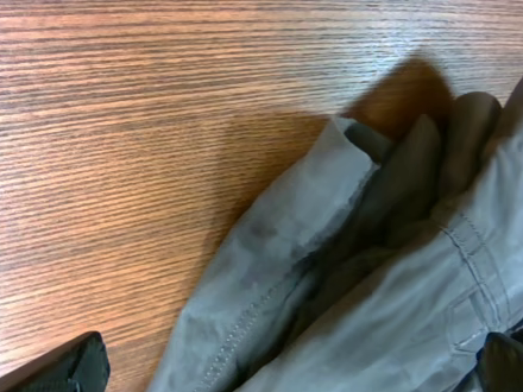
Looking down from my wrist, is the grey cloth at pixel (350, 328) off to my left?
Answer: no
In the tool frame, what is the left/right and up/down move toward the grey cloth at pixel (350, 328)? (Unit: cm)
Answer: right by 2.3 centimeters, then down by 4.2 centimeters
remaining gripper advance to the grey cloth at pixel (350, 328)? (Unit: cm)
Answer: approx. 5.4 centimeters
